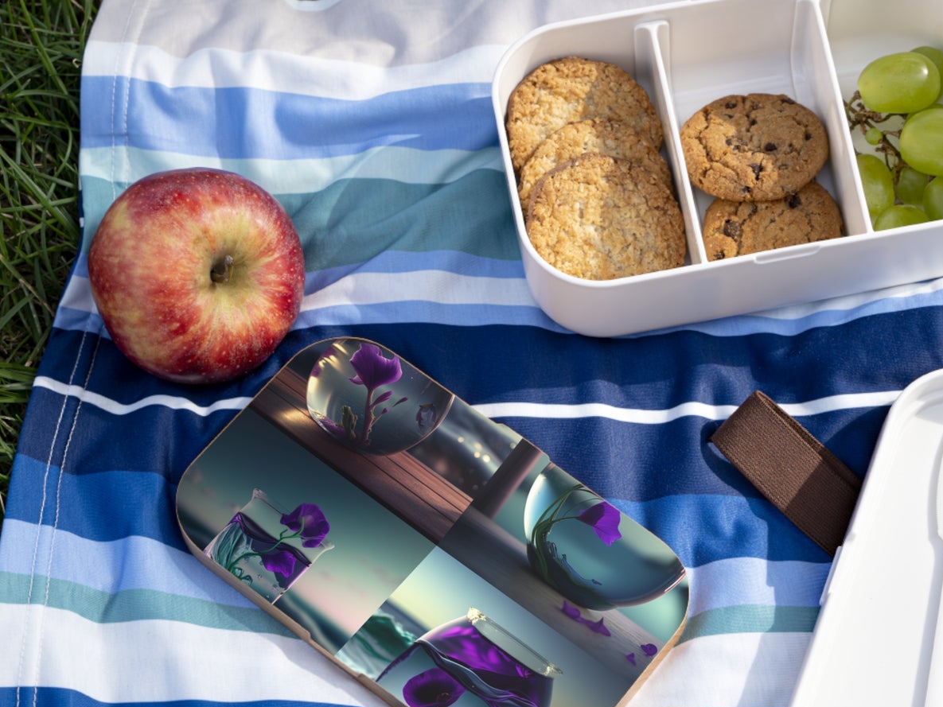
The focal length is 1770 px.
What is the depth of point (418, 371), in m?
0.657
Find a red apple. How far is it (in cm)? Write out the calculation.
Position in the image: (196, 274)
Edges: (136, 182), (255, 366)
Apparent size = √((255 - 136)² + (366 - 182)²) = 219 px
Real size ≈ 7.9 cm
Distance = focal length · real size / apparent size = 1770 · 7.9 / 219 = 63.8 cm
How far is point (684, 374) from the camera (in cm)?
65.8
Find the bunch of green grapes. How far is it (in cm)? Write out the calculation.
Position in the image: (913, 141)
Edges: (897, 55), (927, 220)
Apparent size = √((927 - 897)² + (220 - 55)²) = 168 px
Real size ≈ 6.1 cm
Distance = focal length · real size / apparent size = 1770 · 6.1 / 168 = 64.3 cm
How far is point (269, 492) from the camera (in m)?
0.641
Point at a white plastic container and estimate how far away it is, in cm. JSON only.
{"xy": [813, 75], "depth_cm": 66.2}
